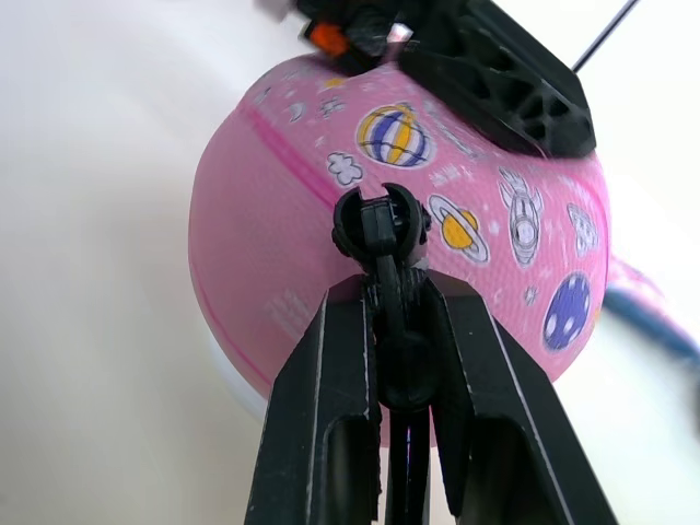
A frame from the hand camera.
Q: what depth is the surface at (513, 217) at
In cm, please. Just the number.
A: 12
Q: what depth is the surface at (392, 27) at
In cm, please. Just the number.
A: 13
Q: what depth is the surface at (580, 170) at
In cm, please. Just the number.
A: 14
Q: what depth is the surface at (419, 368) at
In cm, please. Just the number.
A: 8
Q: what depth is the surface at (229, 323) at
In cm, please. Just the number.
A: 13
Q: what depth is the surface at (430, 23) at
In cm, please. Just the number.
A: 12
